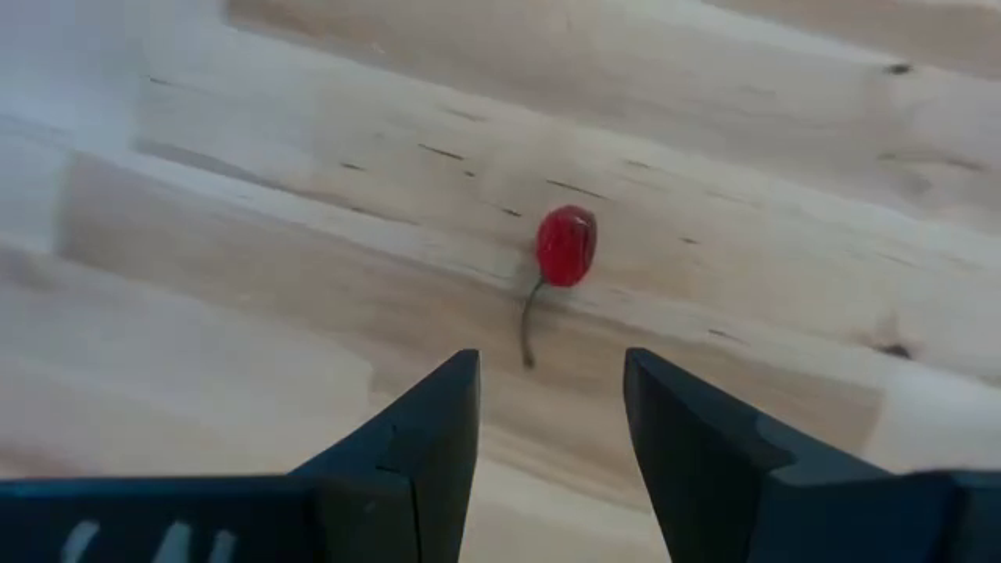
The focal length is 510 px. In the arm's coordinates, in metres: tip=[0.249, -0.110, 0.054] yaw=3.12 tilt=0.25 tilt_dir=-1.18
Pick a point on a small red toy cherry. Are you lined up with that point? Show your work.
Small red toy cherry: pixel (565, 247)
Going straight down, the gripper lands at: (560, 312)
Error right in the image ~ 0.002 m
Error up in the image ~ 0.023 m
Image right, in the arm's axes = (cos(yaw), sin(yaw)) = (cos(3.12), sin(3.12)) = (-1.000, 0.022)
Image up, in the arm's axes = (-sin(yaw), cos(yaw)) = (-0.022, -1.000)
Move = error right * image right + error up * image up = 0.002 * (-1.000, 0.022) + 0.023 * (-0.022, -1.000) = (-0.003, -0.023) m
Goal = tip + move = (0.249, -0.110) + (-0.003, -0.023) = (0.246, -0.133) m
Distance to move = sqrt((-0.003)**2 + (-0.023)**2) = 0.023 m
Lined up (within 0.02 m)? 0.023 >= 0.02, so no
